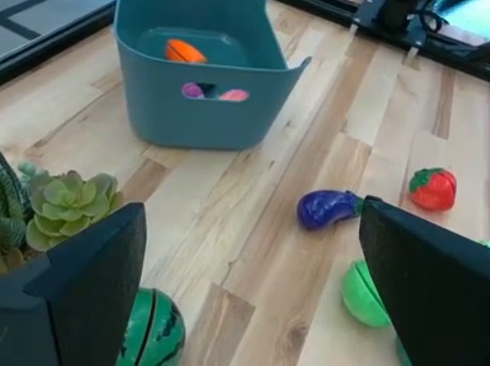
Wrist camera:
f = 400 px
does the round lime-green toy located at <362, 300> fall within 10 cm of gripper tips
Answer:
no
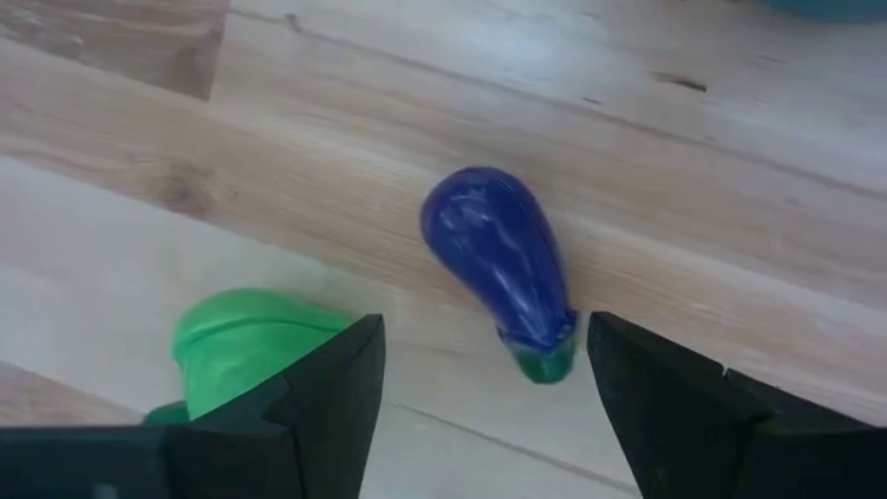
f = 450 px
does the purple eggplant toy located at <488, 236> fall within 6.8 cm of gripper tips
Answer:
yes
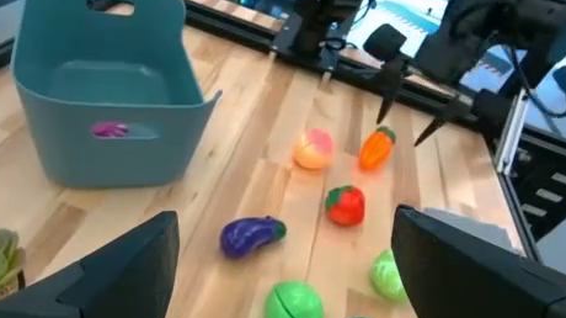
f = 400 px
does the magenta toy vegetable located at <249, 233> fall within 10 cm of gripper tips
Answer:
no
